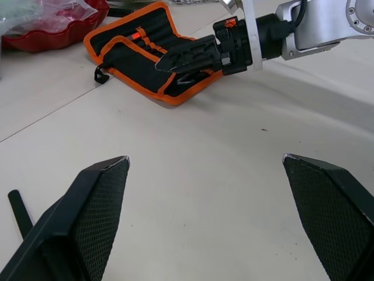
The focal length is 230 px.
* **true distance the point at (272, 39) to the roll at (145, 55):** 20 centimeters
* **the roll at (145, 55) z distance from camera:** 36 centimeters
* **the point at (278, 130) camera distance:** 27 centimeters
